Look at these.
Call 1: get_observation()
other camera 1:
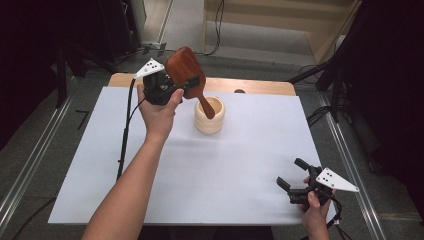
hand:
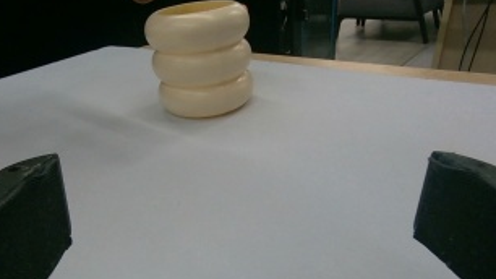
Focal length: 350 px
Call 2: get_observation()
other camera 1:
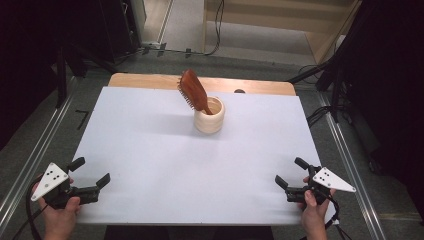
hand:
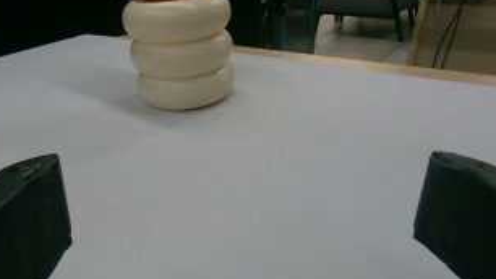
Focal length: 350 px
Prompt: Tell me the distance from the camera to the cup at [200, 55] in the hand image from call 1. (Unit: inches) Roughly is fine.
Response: 13 inches

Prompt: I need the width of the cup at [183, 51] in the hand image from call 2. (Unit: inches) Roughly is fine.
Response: 4 inches

